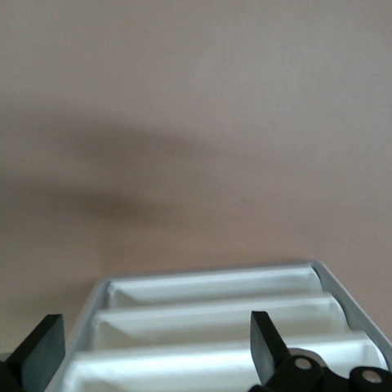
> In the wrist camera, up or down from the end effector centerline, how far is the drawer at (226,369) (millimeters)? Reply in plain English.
The up/down move of the end effector in its own frame that lines it up with the drawer at (226,369) is 86 mm down.
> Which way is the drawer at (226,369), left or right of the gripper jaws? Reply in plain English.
Aligning the TCP with the drawer at (226,369) requires a shift to the right.
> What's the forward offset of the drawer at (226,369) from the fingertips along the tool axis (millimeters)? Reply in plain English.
Measured along the approach axis, the fingertips are short of the drawer at (226,369) by 88 mm.
